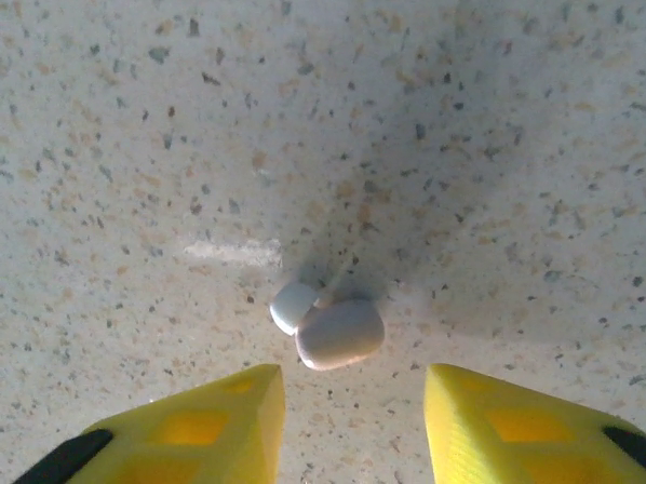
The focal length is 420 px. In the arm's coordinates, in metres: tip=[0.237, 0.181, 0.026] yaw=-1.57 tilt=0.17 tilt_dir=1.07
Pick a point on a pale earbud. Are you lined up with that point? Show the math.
Pale earbud: pixel (337, 334)
Where the gripper would land: (357, 365)
Error right in the picture ≈ -0.005 m
Error up in the picture ≈ 0.008 m
Picture right, in the arm's axes = (cos(yaw), sin(yaw)) = (cos(-1.57), sin(-1.57)) = (0.001, -1.000)
Picture up, in the arm's axes = (-sin(yaw), cos(yaw)) = (1.000, 0.001)
Move = error right × picture right + error up × picture up = -0.005 × (0.001, -1.000) + 0.008 × (1.000, 0.001) = (0.008, 0.005) m
Target = tip + move = (0.237, 0.181) + (0.008, 0.005) = (0.245, 0.186) m
Length of the move = √(0.008² + 0.005²) = 0.009 m
Lined up (within 0.02 m)? 0.009 < 0.02, so yes
